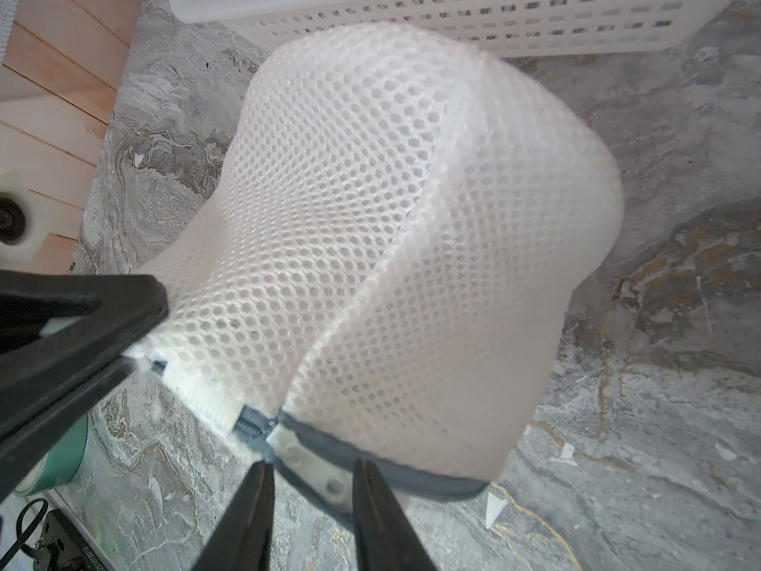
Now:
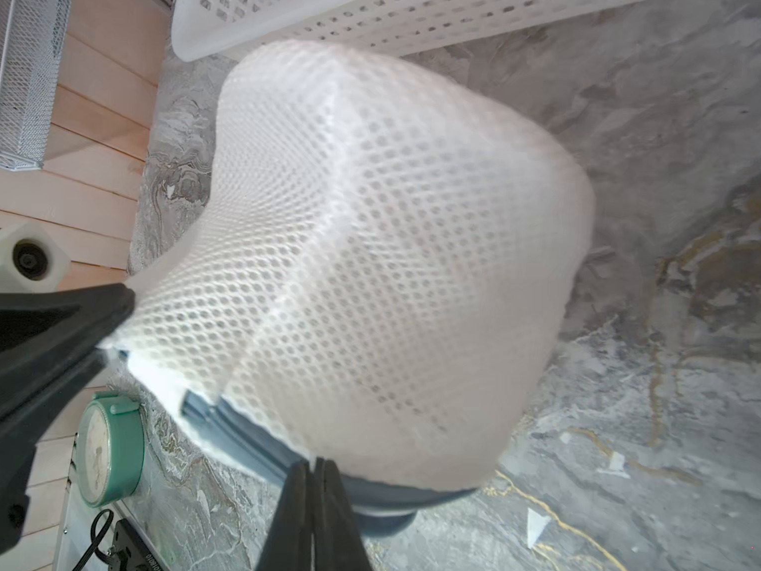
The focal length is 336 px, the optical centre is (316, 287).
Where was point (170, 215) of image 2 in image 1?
[136, 185]
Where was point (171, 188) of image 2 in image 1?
[139, 157]
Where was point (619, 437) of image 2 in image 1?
[571, 430]
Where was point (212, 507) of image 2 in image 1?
[166, 495]
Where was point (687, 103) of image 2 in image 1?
[648, 147]
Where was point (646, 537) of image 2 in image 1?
[586, 516]
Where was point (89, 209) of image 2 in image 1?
[36, 166]
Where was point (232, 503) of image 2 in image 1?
[190, 491]
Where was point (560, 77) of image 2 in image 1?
hidden
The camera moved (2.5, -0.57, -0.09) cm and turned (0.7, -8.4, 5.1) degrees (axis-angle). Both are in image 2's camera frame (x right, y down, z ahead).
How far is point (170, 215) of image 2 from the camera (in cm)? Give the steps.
Match in image 1: (136, 185)
Lens distortion: small, but non-square pixels can throw off triangulation
Estimated depth ≈ 45.9 cm
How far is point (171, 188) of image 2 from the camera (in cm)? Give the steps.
Match in image 1: (139, 157)
Lens distortion: small, but non-square pixels can throw off triangulation
Estimated depth ≈ 46.8 cm
